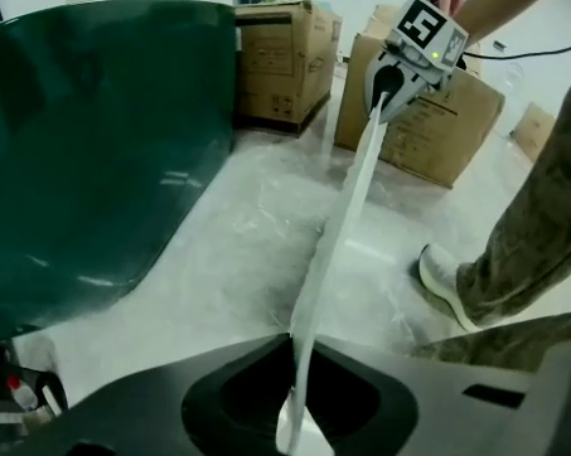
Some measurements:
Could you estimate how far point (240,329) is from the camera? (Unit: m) Maybe 0.388 metres.
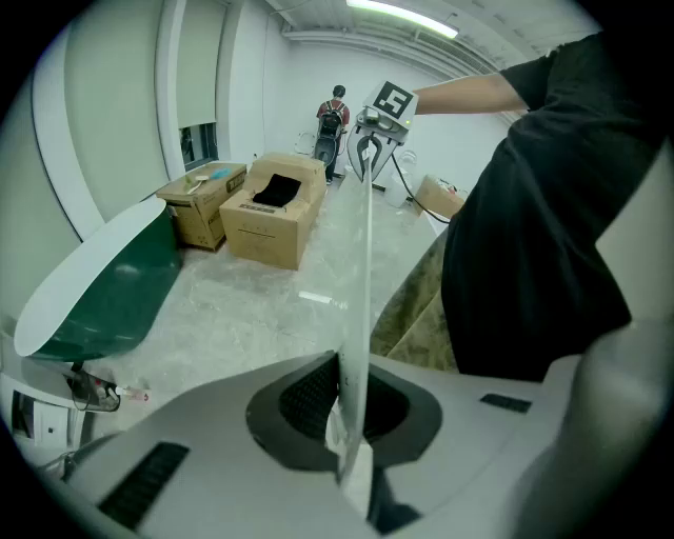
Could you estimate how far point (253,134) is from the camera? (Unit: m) Maybe 1.990 metres.
